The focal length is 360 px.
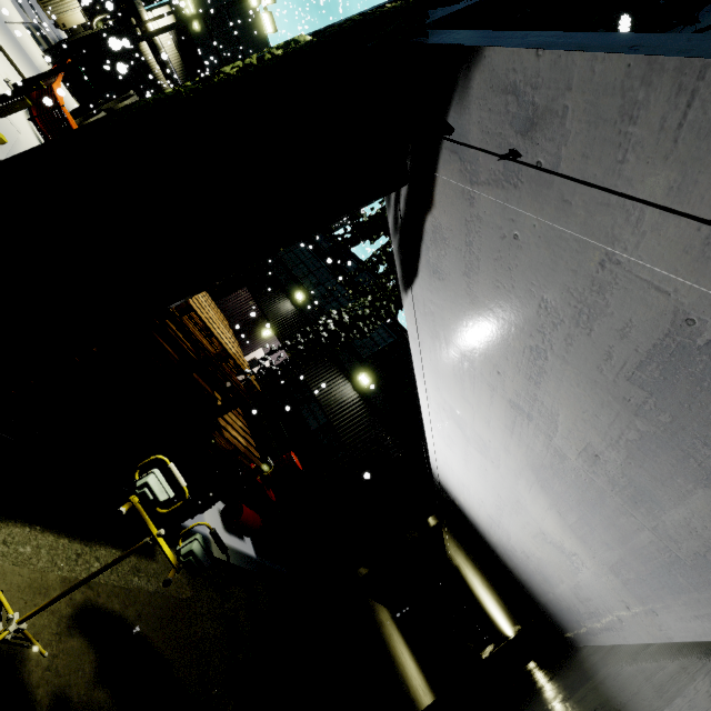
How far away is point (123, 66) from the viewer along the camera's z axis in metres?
6.80

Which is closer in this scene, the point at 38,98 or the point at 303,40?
the point at 303,40

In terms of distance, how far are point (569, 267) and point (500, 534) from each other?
6059 millimetres

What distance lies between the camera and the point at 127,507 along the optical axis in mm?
3117

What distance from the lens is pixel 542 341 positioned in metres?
2.64

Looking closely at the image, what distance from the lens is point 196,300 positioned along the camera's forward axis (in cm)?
446

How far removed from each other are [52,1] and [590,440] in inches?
1601

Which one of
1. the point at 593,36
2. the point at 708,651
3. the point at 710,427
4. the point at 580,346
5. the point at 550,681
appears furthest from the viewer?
the point at 550,681

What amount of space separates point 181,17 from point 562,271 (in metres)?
36.1

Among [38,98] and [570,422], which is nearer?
[570,422]

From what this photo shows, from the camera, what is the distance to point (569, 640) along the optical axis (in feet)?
20.4

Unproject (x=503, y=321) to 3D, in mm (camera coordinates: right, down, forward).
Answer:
(1225, -280, 2936)

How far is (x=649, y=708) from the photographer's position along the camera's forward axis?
8.14ft

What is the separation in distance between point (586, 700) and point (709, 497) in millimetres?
2906

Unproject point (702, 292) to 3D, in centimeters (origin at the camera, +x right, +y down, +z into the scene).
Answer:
(150, -27, 154)

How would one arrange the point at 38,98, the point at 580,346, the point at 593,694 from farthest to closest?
the point at 38,98 → the point at 593,694 → the point at 580,346

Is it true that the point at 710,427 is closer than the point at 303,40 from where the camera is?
Yes

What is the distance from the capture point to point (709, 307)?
5.07 ft

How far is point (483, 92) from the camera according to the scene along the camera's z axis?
197 centimetres

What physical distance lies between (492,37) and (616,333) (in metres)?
1.75

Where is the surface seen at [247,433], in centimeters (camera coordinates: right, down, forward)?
(-223, 161, 731)

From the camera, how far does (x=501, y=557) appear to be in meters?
7.40

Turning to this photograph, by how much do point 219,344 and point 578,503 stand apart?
4.52 metres
